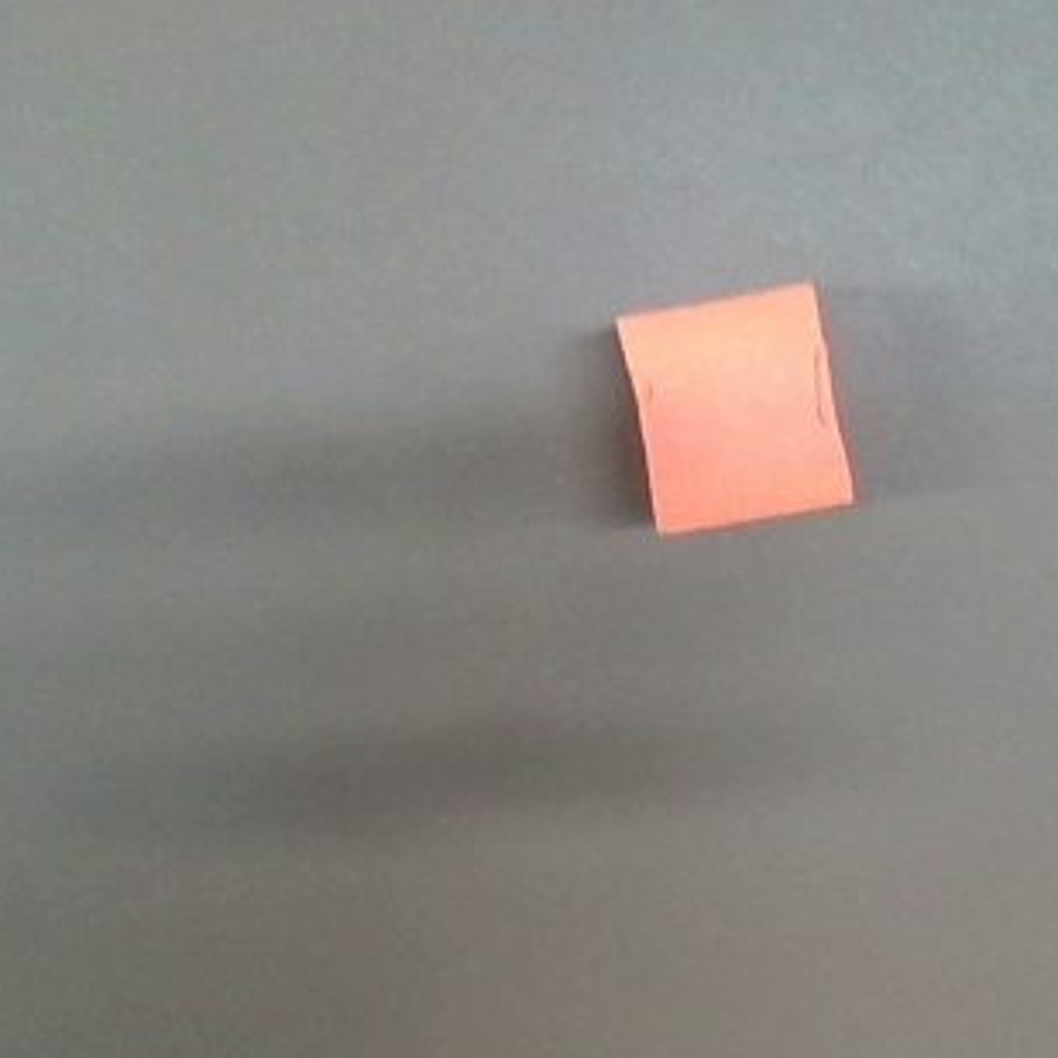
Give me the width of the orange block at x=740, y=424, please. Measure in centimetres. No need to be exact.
Something like 5cm.
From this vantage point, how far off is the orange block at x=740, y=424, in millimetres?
Estimated at 386mm.
